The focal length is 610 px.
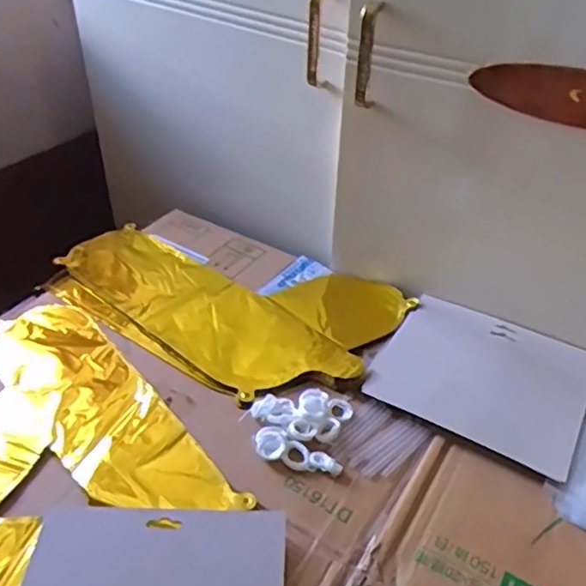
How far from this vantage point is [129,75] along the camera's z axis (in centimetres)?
111.0

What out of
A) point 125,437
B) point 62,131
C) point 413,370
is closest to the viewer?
point 125,437

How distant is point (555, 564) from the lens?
0.490 metres

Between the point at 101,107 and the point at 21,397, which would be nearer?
the point at 21,397

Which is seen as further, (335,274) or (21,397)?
(335,274)

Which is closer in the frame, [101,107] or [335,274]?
[335,274]

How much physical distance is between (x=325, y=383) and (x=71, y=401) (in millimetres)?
248

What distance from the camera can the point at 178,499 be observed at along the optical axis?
51.7cm

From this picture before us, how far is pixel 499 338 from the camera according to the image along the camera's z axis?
67.8 centimetres

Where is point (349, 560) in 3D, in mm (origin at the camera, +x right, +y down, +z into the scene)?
(45, 212, 490)

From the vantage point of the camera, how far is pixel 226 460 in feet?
1.816

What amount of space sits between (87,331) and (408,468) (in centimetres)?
37.3

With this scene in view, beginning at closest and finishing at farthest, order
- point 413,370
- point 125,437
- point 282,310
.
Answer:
1. point 125,437
2. point 413,370
3. point 282,310

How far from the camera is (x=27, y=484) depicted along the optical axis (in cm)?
53.0

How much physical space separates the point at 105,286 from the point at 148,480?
0.319 meters

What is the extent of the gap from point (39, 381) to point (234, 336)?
205 millimetres

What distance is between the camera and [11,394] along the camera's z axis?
600mm

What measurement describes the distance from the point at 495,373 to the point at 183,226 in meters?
0.467

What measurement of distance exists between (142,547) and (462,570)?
0.250 metres

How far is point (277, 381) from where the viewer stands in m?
0.629

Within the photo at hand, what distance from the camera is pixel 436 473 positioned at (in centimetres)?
55.5

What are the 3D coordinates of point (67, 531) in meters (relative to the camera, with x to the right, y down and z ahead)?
(-0.179, 0.189, 0.488)

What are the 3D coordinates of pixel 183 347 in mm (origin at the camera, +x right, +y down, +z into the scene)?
(-120, 60, 670)
